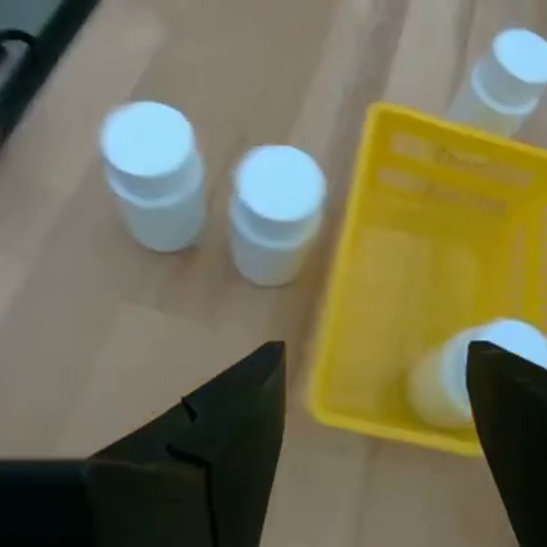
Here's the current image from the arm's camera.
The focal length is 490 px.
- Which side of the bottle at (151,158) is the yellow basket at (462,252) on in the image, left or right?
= right
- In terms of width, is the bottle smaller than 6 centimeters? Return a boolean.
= True
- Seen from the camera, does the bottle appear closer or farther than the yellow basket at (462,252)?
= closer
